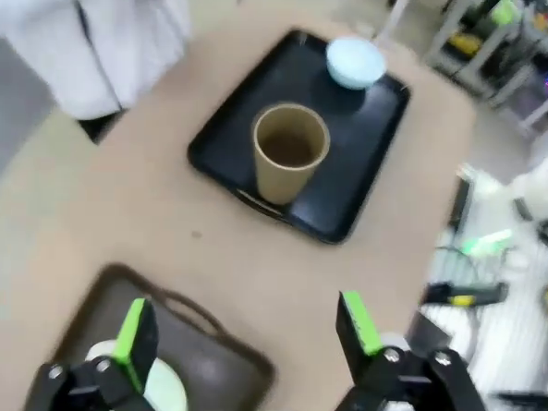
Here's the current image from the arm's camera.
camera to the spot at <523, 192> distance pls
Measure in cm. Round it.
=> 55 cm
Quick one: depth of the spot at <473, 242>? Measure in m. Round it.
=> 0.69 m
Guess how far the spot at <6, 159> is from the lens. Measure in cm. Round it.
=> 135 cm
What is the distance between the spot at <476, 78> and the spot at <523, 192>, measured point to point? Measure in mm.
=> 1677 mm
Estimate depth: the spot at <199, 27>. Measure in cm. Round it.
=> 181 cm
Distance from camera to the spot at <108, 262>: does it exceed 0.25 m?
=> Yep
